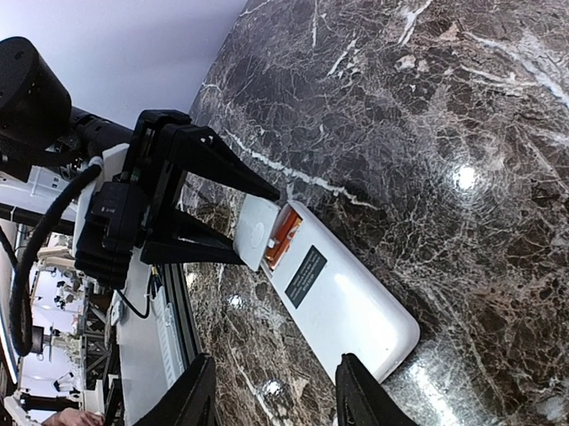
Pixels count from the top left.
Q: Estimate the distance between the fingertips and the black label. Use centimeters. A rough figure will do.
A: Roughly 9 centimeters.
